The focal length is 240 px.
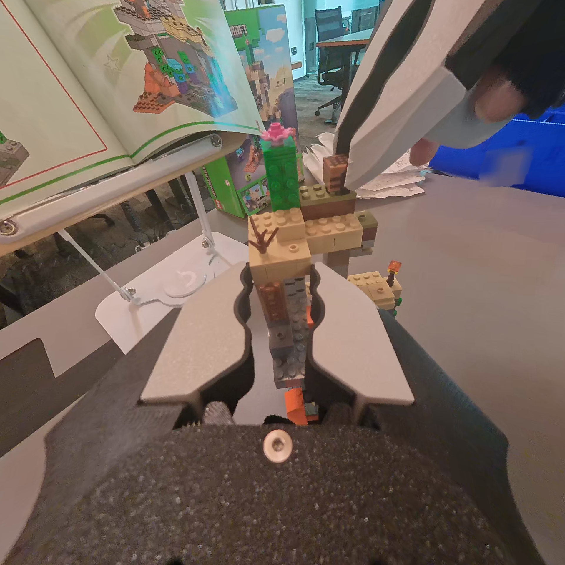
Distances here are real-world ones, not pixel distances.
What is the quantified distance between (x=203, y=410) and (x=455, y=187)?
566mm

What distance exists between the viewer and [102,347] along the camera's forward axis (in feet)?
0.981

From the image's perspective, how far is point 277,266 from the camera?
0.402 feet

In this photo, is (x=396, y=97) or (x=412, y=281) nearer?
(x=396, y=97)

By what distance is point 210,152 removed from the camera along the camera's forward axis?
0.259m

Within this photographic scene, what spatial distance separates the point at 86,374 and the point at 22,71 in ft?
0.926

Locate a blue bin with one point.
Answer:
(519,159)

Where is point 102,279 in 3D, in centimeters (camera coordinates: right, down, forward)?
(-29.7, -0.6, 39.0)

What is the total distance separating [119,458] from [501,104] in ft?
0.544

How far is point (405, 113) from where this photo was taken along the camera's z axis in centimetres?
9.1

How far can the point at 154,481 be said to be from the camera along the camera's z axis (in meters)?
0.044

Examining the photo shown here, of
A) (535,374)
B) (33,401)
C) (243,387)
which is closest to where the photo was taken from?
(243,387)

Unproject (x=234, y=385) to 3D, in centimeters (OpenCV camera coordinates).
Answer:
(-1.4, 3.0, 7.0)

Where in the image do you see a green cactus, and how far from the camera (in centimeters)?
(281, 180), 12.3 centimeters

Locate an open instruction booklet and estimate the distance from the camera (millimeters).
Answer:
(91, 91), 194 millimeters

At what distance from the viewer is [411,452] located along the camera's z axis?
0.049m

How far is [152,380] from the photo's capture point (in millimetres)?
65

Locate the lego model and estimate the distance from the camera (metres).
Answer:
[281,241], 0.131 metres

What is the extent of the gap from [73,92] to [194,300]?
0.223 m

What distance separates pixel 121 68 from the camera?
7.28 inches

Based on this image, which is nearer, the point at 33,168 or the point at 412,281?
the point at 33,168
